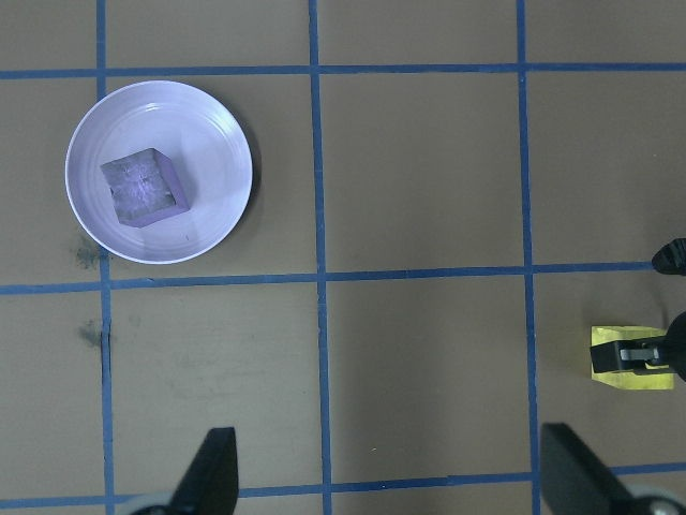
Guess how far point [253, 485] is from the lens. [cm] Approx. 55.4 centimeters.
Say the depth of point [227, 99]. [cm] Approx. 56.5 centimeters.
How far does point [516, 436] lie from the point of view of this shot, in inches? Approx. 22.4 inches.
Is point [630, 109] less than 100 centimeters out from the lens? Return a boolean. True
